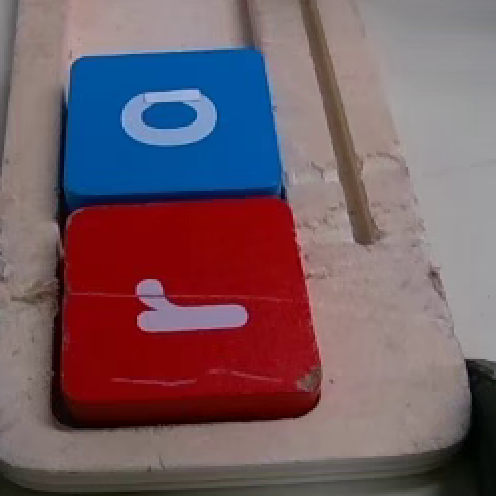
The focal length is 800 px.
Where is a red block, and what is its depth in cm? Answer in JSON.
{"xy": [185, 302], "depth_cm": 10.4}
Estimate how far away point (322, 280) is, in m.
0.112
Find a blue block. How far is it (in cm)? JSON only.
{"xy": [163, 125], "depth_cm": 12.2}
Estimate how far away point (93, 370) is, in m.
0.099
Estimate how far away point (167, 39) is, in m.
0.154
